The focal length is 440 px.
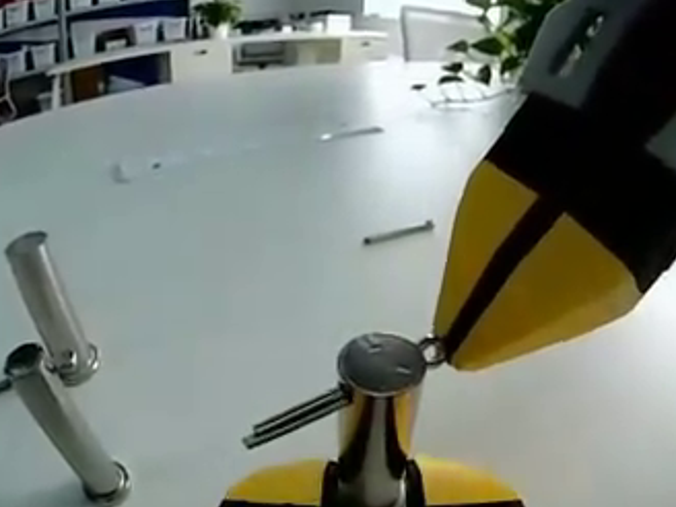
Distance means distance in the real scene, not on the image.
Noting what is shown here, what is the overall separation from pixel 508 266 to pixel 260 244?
0.190m

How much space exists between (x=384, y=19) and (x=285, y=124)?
383.2 cm

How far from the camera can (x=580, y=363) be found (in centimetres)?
17.4

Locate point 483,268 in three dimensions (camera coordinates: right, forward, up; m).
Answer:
(0.034, 0.099, -0.004)

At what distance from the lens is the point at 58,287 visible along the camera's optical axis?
14.8 cm

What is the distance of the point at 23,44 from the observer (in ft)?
11.410

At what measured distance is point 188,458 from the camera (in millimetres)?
136

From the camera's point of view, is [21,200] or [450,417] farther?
[21,200]

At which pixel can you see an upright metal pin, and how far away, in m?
(378, 394), 0.089 m

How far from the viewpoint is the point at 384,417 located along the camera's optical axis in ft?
0.300

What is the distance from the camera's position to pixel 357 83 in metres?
0.808

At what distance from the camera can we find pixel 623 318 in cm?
20.1

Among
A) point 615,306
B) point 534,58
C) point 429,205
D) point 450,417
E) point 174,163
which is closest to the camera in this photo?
point 615,306

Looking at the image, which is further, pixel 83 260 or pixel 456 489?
pixel 83 260

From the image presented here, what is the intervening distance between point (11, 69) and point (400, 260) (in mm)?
5327

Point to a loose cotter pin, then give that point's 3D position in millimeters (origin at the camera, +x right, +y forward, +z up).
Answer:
(400, 235), at (40, 275, 11)

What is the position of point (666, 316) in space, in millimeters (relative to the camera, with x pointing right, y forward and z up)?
(192, 201, -35)

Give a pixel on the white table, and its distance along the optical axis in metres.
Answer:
[662, 446], 0.129 metres

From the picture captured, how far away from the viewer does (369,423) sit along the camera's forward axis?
0.093 m

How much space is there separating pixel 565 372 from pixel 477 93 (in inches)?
27.75
